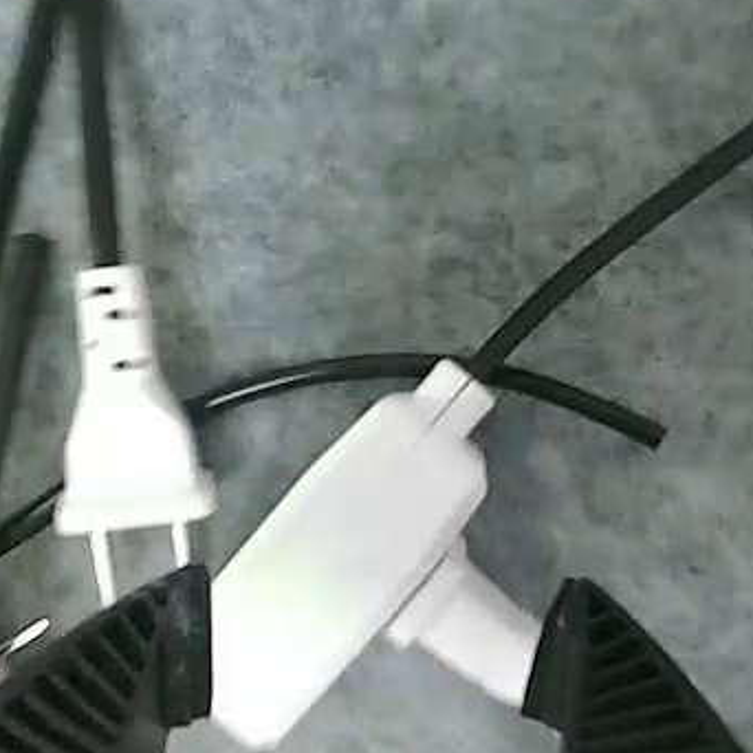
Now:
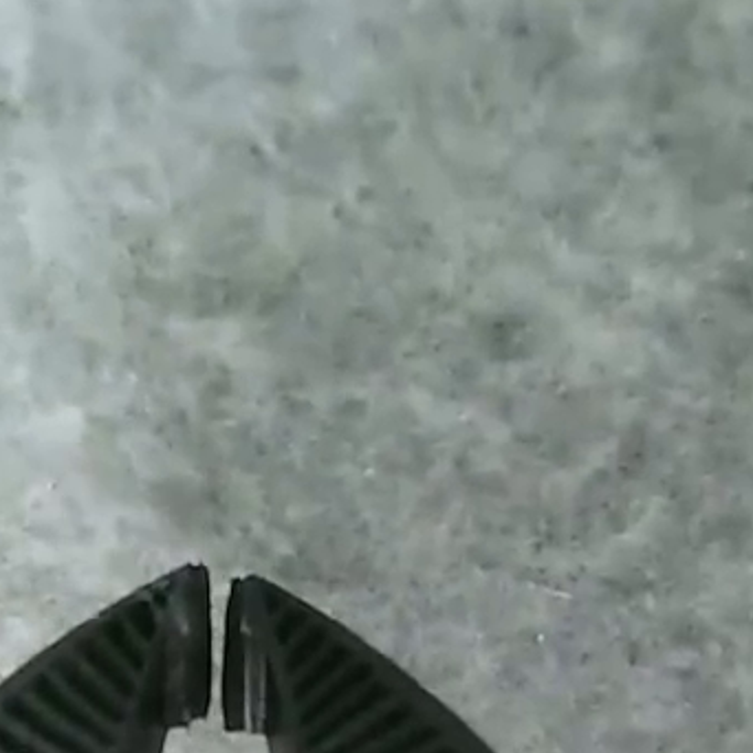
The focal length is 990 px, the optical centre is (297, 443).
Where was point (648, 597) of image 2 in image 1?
out of view
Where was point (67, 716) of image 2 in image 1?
on the gripper
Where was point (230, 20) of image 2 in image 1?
out of view
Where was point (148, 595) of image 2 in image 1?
on the gripper
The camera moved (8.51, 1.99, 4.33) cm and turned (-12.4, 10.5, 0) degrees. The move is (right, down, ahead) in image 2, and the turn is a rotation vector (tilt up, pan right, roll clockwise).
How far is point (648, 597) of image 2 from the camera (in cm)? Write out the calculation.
Match in image 1: out of view, so can't triangulate
Estimated depth ≈ 12.7 cm
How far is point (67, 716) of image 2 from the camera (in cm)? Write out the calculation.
Match in image 1: it moves with the camera, so can't triangulate
Estimated depth ≈ 9.7 cm
